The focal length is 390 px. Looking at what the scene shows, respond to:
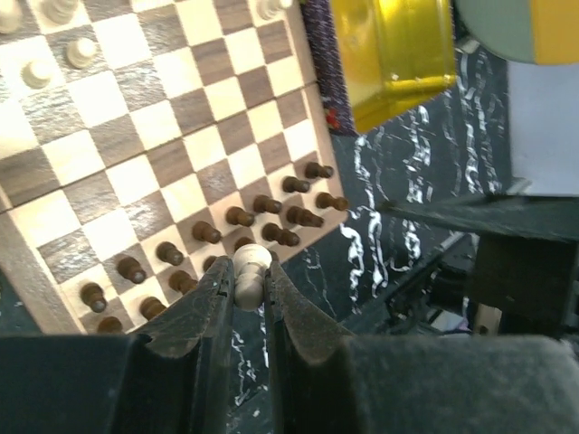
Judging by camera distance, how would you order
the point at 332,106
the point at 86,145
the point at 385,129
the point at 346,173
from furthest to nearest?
1. the point at 385,129
2. the point at 346,173
3. the point at 332,106
4. the point at 86,145

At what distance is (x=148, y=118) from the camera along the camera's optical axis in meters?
0.271

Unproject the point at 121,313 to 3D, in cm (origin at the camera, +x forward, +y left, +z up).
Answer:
(28.1, 12.5, -7.2)

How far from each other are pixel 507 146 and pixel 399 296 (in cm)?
32.8

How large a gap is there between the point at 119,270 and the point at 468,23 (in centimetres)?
47.5

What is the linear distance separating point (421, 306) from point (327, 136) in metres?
0.316

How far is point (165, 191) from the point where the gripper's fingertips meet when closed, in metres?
0.163

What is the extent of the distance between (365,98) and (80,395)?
439 millimetres

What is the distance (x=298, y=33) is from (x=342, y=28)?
3.11 inches

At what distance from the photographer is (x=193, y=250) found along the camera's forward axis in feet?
1.017

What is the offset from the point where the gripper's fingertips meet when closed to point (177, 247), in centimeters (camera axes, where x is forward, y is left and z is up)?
(15.2, 7.2, -0.5)

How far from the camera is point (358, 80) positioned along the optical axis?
42.3cm

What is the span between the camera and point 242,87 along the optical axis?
0.314 meters

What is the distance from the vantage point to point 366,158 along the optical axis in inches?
17.99

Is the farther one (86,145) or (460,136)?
(460,136)

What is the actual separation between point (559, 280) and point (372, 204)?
11.36 inches

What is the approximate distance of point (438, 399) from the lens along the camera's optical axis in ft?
0.102

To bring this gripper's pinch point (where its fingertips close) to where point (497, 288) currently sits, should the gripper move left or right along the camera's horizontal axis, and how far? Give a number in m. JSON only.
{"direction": "right", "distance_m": 0.125}

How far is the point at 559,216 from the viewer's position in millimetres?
171

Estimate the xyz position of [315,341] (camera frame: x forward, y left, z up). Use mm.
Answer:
(74, -5, -23)

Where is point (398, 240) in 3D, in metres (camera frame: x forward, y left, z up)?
(0.522, -0.140, -0.030)

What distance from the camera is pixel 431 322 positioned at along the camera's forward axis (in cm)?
59.2

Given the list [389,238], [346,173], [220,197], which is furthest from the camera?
[389,238]

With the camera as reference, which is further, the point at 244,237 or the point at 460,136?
the point at 460,136

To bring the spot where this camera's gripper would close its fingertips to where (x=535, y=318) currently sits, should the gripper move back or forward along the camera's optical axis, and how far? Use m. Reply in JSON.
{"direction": "forward", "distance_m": 0.050}

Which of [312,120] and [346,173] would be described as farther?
[346,173]

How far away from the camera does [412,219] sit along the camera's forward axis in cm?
18.2
